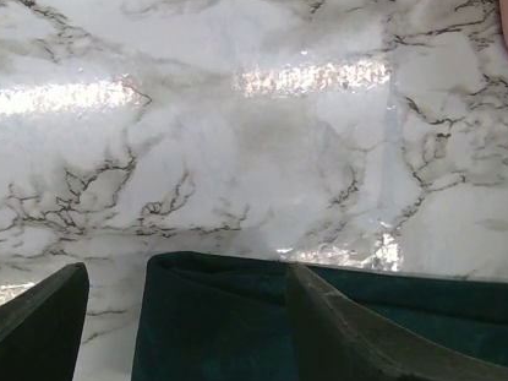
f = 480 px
Question: For this image, determine the depth of the green cloth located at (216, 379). I need it in centimeters.
Answer: 18.4

Question: Please say if the green cloth is on the left or right of the tool.
Answer: right

